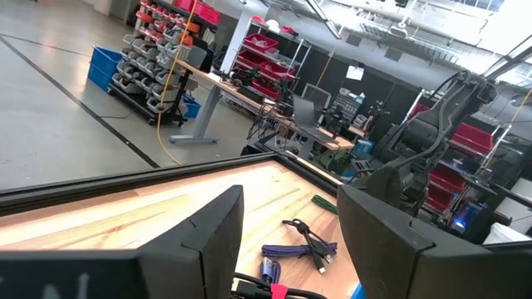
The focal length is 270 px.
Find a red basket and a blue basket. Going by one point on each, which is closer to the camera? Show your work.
Red basket: pixel (258, 36), depth ≈ 524.8 cm
Blue basket: pixel (105, 58), depth ≈ 339.3 cm
Compare the depths: 339.3 < 524.8
Answer: blue basket
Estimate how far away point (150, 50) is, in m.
3.088
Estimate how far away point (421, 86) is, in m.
4.527
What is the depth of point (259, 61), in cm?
518.8
